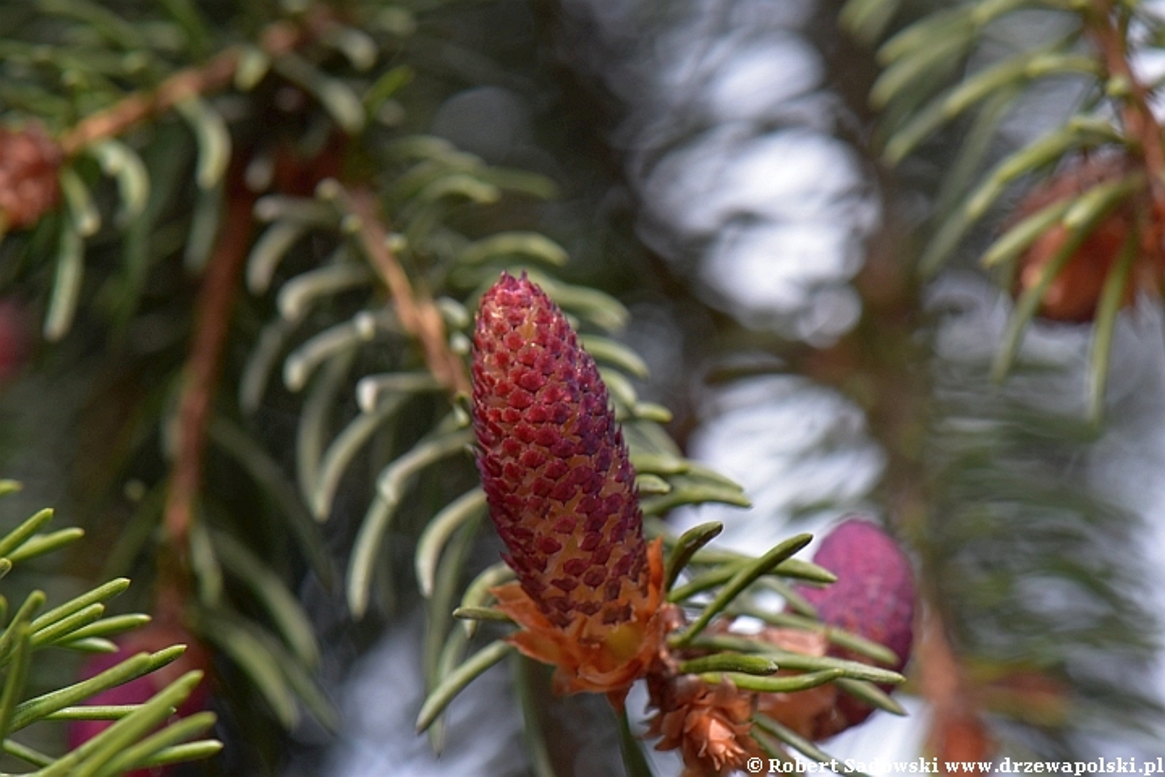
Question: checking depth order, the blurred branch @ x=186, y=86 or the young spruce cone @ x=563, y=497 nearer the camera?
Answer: young spruce cone

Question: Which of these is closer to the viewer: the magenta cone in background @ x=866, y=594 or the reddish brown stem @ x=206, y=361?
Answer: magenta cone in background

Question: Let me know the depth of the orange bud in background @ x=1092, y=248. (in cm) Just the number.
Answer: 18.0

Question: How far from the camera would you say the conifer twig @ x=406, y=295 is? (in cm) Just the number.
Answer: 18.1

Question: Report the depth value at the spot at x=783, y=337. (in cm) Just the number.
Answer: 25.4

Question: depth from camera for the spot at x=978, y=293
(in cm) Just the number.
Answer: 25.6

